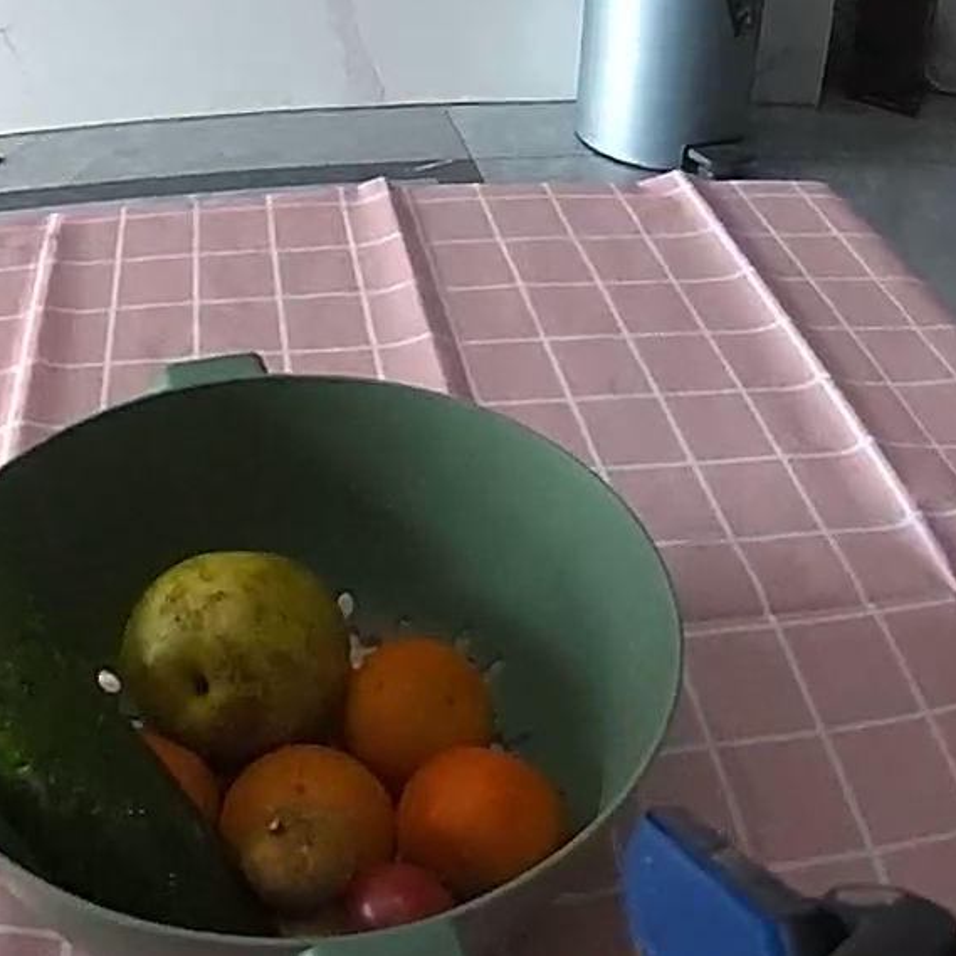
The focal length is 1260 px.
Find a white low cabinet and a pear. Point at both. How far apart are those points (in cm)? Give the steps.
White low cabinet: at (68, 15), depth ≈ 162.0 cm
Pear: at (236, 654), depth ≈ 31.9 cm
Offset across the image ≈ 79.5 cm
Depth offset = 162.0 − 31.9 = 130.1 cm
Distance = √(offset across the image² + depth offset²) = √(79.5² + 130.1²) = 152.5 cm
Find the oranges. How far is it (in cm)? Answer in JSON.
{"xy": [412, 746], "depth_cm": 32.6}
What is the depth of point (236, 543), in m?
0.392
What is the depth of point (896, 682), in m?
0.372
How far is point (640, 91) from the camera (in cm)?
153.2
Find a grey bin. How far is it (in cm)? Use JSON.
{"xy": [672, 7], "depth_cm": 143.7}
